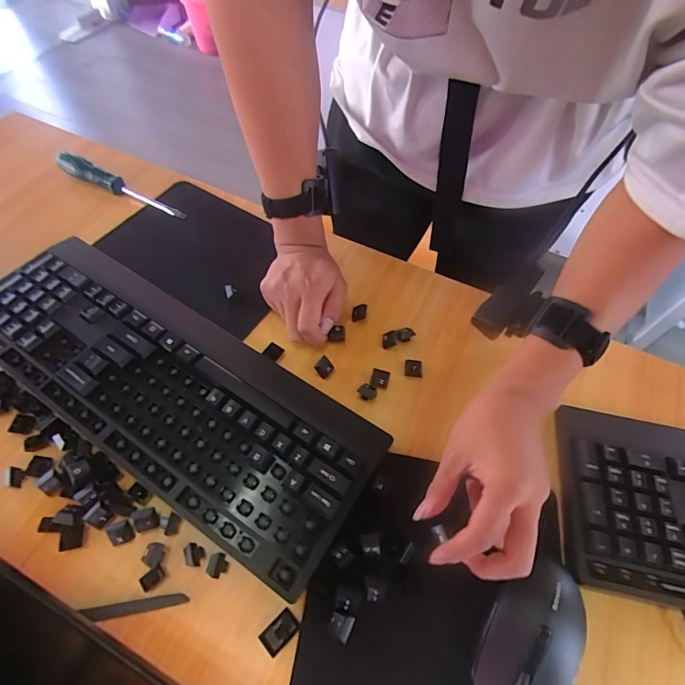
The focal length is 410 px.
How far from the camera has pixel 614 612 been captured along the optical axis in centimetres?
31.4

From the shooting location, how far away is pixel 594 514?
323 mm

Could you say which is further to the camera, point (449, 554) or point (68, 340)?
point (68, 340)

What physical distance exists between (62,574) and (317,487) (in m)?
0.209

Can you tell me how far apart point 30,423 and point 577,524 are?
0.485 m

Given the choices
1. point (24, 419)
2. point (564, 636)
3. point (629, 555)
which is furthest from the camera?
point (24, 419)

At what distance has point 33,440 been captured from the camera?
0.361m

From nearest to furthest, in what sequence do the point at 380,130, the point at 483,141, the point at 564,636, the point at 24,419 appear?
the point at 564,636
the point at 24,419
the point at 483,141
the point at 380,130

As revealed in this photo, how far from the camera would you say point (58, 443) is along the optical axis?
0.358 meters

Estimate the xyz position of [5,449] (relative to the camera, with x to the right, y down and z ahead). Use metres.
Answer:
(-0.304, 0.097, 0.366)

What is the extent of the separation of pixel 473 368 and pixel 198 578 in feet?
1.032

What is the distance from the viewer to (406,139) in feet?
1.470

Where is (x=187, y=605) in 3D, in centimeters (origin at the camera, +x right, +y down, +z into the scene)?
(-11.8, 19.9, 30.7)

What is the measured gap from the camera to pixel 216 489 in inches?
13.43

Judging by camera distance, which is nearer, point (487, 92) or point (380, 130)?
point (487, 92)

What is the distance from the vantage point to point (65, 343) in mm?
406

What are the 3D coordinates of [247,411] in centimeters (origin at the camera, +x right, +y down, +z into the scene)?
(-8.6, 6.2, 36.5)

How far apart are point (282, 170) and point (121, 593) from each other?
1.241ft

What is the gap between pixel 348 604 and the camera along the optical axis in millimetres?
303

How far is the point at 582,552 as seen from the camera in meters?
0.313

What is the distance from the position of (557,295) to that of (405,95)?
259 millimetres

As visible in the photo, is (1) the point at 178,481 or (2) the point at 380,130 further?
(2) the point at 380,130

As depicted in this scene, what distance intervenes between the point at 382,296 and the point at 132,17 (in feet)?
7.833
